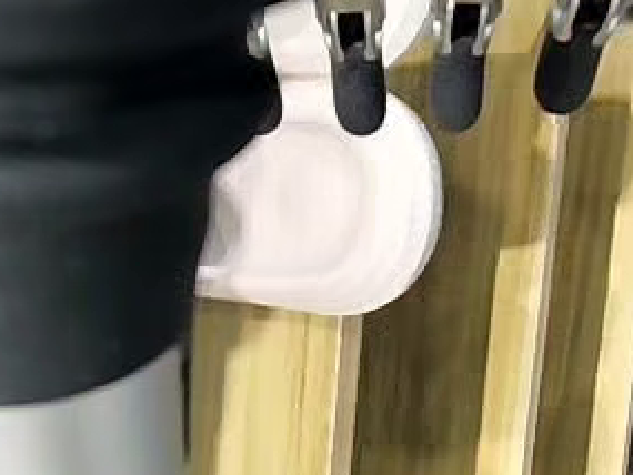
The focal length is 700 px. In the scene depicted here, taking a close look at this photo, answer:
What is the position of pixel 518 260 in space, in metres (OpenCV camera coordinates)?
(0.118, 0.014, 0.401)

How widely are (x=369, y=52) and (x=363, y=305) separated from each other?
0.403 feet

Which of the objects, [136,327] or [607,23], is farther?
[607,23]

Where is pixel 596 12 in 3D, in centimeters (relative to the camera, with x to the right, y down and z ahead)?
(5.3, -4.3, 13.3)

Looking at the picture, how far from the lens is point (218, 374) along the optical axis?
355 millimetres

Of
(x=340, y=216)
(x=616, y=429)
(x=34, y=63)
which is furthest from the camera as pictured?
(x=616, y=429)

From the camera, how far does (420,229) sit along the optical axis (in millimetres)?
230

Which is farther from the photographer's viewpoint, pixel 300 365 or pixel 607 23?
pixel 300 365

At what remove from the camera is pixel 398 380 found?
448 mm

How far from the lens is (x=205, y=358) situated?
1.190 ft

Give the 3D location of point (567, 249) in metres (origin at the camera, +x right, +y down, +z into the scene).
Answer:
(0.205, 0.011, 0.563)

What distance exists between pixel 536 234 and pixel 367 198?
182 millimetres

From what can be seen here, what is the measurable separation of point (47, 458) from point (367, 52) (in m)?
0.114

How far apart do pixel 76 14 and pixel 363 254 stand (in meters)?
0.206

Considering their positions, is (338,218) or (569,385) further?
(569,385)

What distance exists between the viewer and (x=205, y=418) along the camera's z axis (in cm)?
36.1

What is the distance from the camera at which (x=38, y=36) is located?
46mm

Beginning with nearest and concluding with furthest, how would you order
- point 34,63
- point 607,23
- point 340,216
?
point 34,63, point 607,23, point 340,216

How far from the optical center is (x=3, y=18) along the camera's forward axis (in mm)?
45

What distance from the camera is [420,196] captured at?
23.1 cm

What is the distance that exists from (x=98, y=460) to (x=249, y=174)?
0.759ft

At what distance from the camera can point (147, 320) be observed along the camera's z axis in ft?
0.198

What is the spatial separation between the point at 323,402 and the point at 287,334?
0.121ft
